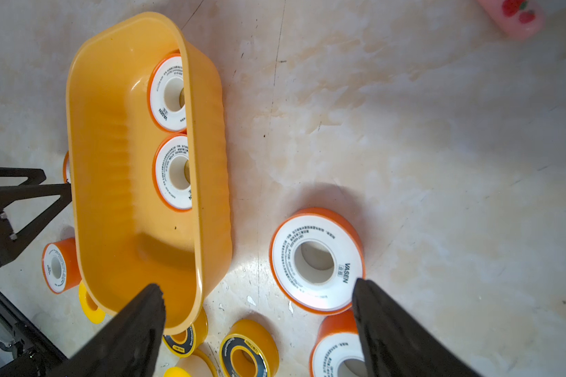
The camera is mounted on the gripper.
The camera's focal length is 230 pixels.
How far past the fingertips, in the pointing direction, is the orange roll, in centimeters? approximately 8.0 cm
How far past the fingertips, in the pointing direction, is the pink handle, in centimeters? approximately 9.9 cm
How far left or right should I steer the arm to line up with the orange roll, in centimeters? right: 4.8 cm
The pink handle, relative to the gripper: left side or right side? right
